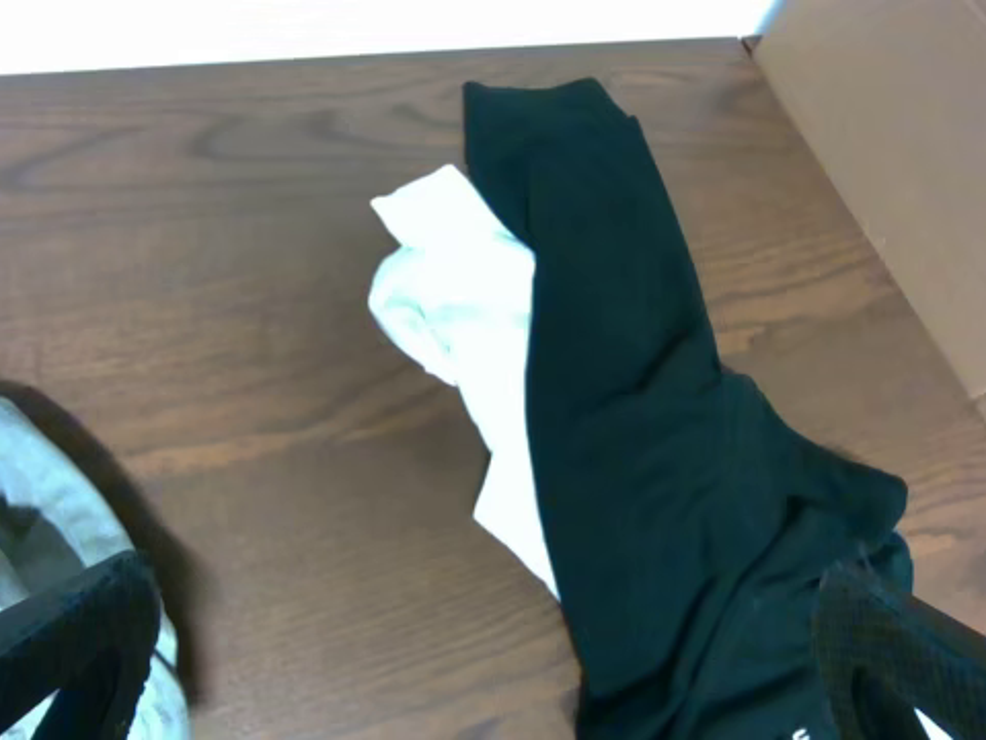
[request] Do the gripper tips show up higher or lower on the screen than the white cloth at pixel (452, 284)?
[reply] Lower
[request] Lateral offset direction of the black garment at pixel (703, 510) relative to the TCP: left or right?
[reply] Right
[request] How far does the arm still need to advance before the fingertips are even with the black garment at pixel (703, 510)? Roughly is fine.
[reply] Approx. 10 in
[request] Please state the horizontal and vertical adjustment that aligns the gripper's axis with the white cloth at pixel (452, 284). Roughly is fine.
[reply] Left by 1 in, then down by 3 in
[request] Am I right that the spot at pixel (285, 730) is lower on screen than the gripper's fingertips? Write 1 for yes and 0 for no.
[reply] 1
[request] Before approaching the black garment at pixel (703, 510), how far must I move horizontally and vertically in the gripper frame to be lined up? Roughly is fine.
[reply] Right by 5 in, then down by 7 in
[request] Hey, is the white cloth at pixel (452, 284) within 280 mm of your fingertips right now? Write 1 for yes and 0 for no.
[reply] 0
